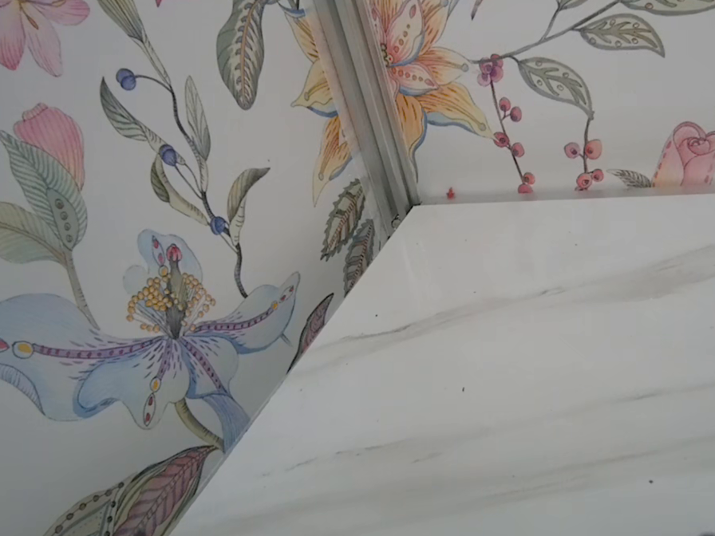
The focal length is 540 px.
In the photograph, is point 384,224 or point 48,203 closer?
point 48,203

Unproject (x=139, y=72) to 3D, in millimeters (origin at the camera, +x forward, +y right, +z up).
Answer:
(354, -132, 113)

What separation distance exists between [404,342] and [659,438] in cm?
17.0

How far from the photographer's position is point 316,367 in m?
0.375

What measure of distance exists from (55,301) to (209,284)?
0.102 metres

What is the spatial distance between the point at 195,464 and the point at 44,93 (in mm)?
236

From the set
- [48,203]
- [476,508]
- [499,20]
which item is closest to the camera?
[476,508]

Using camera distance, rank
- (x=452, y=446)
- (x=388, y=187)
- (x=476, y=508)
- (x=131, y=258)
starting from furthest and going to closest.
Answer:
(x=388, y=187)
(x=131, y=258)
(x=452, y=446)
(x=476, y=508)

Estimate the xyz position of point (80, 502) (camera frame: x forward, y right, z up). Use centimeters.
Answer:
(33.2, -15.5, -12.6)

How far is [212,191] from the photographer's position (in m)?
0.401

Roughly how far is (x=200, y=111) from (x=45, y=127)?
0.103 meters

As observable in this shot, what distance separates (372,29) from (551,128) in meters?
0.184

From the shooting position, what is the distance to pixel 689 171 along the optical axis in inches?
16.76

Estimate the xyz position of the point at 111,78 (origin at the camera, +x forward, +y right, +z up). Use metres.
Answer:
(0.340, -0.143, 0.105)

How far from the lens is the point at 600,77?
0.422 m

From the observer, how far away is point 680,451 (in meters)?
0.231

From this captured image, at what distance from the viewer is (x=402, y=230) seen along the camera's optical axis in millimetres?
493

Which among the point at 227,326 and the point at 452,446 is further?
the point at 227,326

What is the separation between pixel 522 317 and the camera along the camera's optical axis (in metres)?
0.343

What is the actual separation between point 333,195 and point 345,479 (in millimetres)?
280

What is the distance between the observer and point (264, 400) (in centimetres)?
44.6

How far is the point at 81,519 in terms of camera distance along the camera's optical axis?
33.3 centimetres

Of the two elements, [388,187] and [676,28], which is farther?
[388,187]
